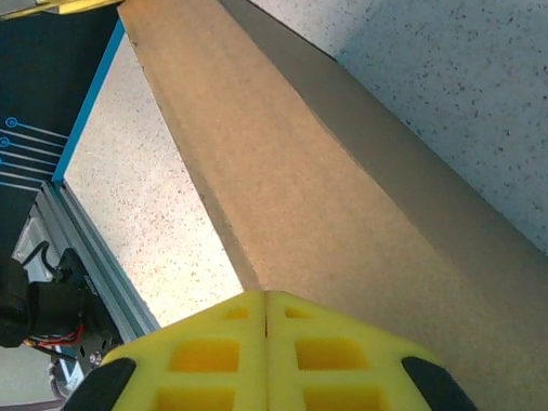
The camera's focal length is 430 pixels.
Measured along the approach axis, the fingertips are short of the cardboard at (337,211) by 37 mm.
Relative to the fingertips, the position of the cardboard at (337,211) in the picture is higher.
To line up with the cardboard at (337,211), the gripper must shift right.
